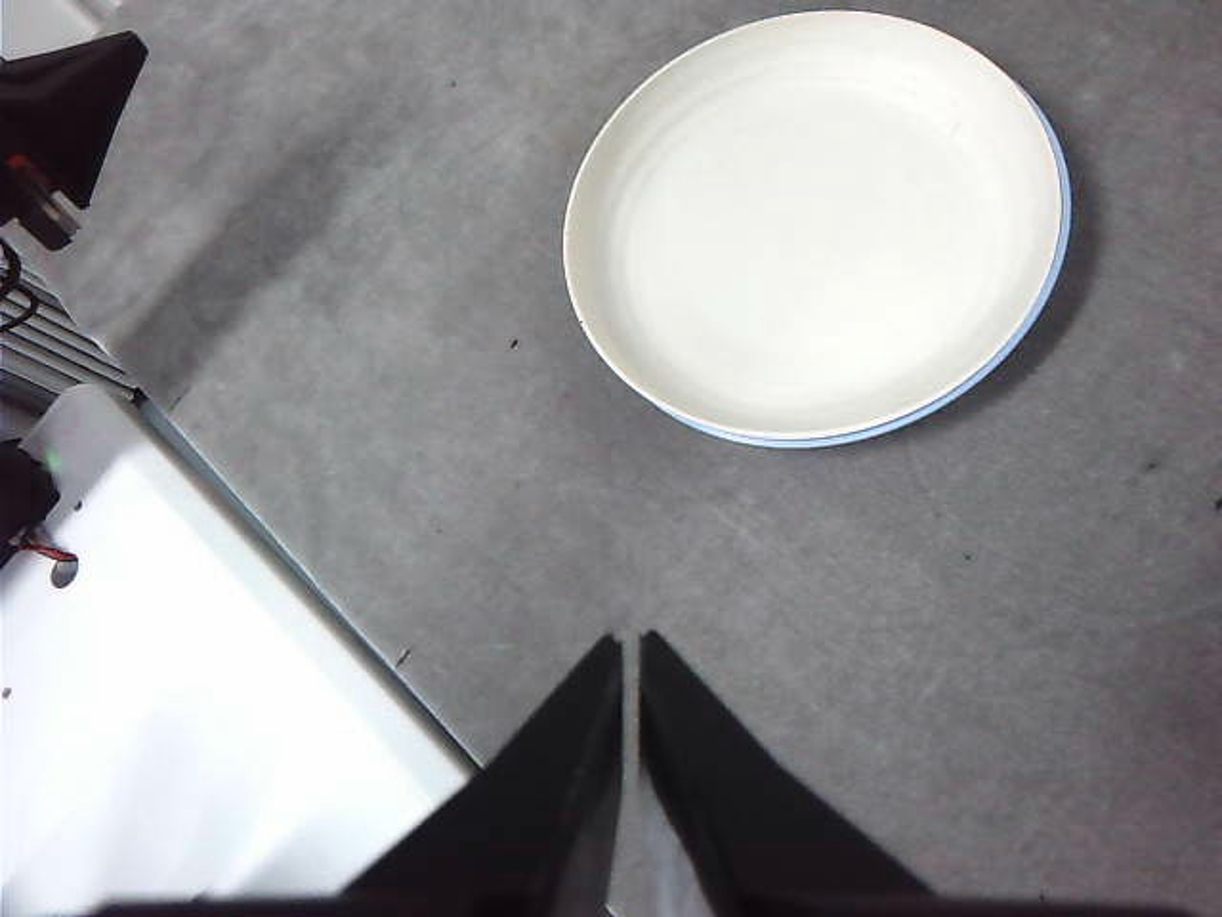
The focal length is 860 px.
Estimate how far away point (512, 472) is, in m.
0.403
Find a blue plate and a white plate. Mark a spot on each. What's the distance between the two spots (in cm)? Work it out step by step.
Blue plate: pixel (1054, 232), depth ≈ 32.6 cm
White plate: pixel (814, 218), depth ≈ 38.6 cm
Gap in the image plane ≈ 8.0 cm
Depth gap = 38.6 − 32.6 = 6.0 cm
Straight-line distance = √(gap in the image plane² + depth gap²) = √(8.0² + 6.0²) = 10.0 cm
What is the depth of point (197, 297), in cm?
51.2
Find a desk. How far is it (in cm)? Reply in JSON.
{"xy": [955, 629], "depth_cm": 31.6}
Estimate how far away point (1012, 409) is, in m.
0.335
